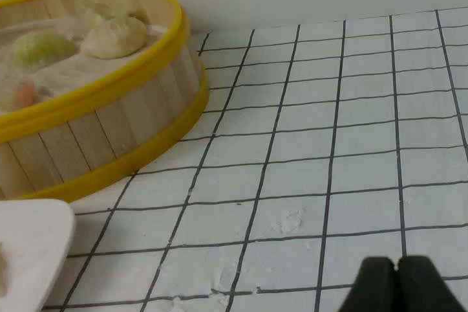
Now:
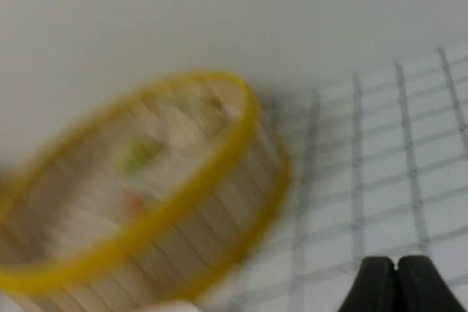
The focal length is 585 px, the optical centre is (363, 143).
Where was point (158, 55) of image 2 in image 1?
out of view
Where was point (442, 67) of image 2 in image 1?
[388, 34]
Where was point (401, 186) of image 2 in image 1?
[323, 138]
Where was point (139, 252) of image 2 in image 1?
[20, 145]
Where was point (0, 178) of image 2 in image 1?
out of view
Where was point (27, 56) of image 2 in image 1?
out of view
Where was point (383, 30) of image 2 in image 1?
out of view
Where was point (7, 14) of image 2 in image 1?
out of view
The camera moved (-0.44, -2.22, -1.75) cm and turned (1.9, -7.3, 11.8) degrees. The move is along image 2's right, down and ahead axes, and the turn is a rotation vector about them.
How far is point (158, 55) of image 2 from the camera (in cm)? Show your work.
In image 1: out of view, so can't triangulate
Depth ~ 58.8 cm
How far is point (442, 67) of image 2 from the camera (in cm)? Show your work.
In image 1: (388, 34)
Lens distortion: small
With the camera's turn undone = (388, 34) rotated by (-1.9, 7.3, -11.8) degrees = (441, 42)
Parallax in y = 42 - 67 = -25 px
Pixels from centre = 42 - 143 = -101 px
Depth = (focal length * move down - pixels from centre * move ahead) / parallax = (585 * (-2.22) - (-101) * (-1.75)) / (-25) = (-1298.7 - 176.75) / (-25) = -1475.45 / (-25) = 59.0 cm
